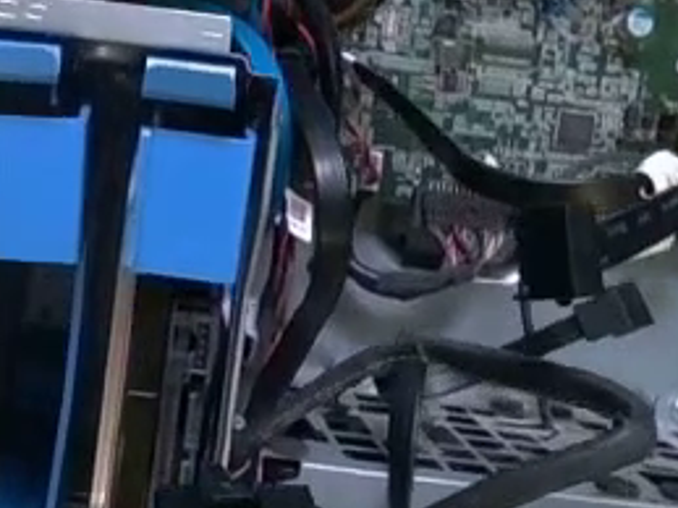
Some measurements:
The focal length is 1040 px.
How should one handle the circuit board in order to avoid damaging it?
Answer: Hold it by the edges and avoid static discharge.
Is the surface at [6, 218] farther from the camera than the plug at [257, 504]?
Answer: Yes
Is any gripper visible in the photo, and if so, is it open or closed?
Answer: No gripper is clearly visible.
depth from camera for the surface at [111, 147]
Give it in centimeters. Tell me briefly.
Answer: Roughly 19.1 cm.
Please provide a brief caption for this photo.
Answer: Interior of a computer with cables and blue parts
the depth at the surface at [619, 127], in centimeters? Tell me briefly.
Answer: Estimated at 34.0 cm.
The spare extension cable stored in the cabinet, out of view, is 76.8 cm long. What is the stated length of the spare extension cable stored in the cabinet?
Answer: 76.8 cm
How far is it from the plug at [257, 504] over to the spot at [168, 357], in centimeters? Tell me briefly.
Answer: ~4.6 cm
